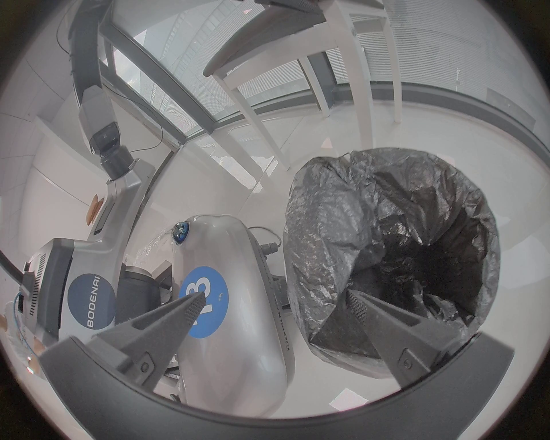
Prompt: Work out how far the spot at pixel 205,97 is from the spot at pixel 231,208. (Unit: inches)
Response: The vector from the spot at pixel 205,97 to the spot at pixel 231,208 has a length of 57.0 in.

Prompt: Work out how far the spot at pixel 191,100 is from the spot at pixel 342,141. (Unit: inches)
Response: The vector from the spot at pixel 191,100 to the spot at pixel 342,141 has a length of 69.7 in.

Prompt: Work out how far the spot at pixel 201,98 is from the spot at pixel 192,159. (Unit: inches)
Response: The vector from the spot at pixel 201,98 to the spot at pixel 192,159 has a length of 27.4 in.

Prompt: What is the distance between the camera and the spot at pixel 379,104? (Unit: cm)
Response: The spot at pixel 379,104 is at a depth of 47.4 cm.

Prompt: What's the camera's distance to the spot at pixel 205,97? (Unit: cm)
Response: The spot at pixel 205,97 appears at a camera distance of 117.7 cm.

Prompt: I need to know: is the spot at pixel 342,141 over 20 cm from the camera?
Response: Yes.

